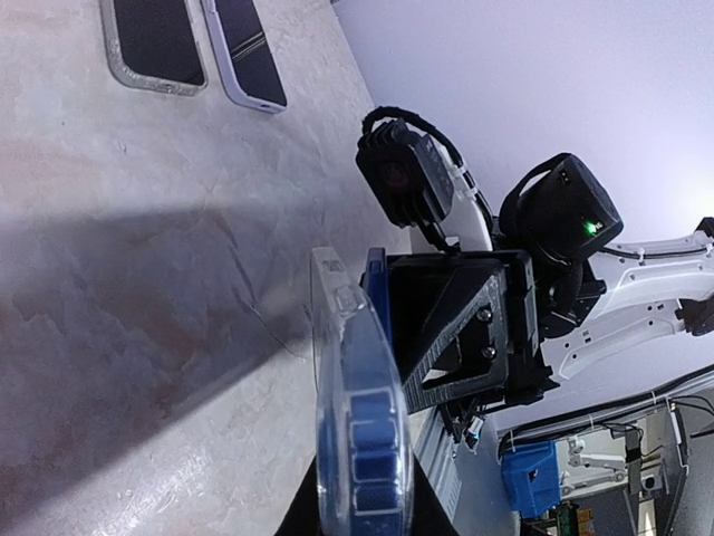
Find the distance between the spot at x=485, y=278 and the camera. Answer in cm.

About 18.1 cm.

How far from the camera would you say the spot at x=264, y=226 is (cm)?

Around 26.1 cm.

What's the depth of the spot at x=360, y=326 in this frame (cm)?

Around 7.8 cm.

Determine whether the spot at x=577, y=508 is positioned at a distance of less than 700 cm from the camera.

Yes

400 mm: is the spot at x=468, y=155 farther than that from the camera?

Yes

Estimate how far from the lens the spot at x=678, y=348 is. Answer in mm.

Looks like 607 mm.

